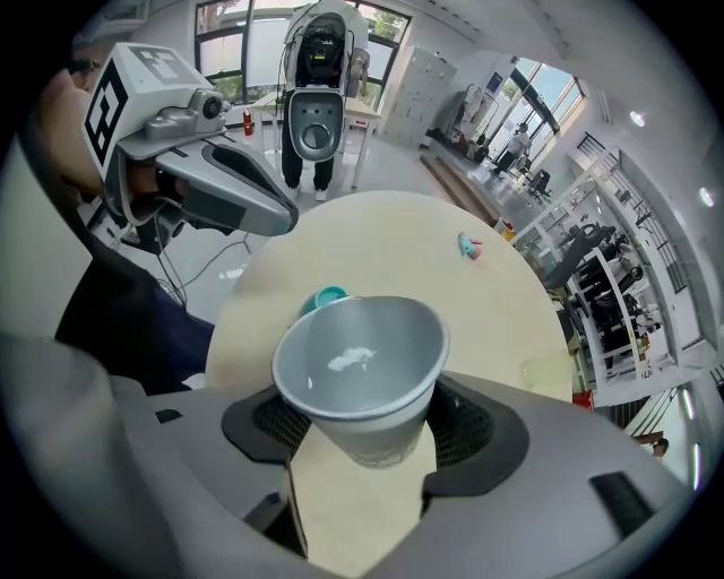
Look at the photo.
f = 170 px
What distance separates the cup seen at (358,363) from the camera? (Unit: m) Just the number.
0.09

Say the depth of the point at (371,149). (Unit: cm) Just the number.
238

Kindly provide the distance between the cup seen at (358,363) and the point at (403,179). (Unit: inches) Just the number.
101

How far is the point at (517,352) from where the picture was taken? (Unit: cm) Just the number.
31

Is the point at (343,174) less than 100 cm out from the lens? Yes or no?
No.

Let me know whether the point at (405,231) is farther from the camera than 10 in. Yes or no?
Yes.

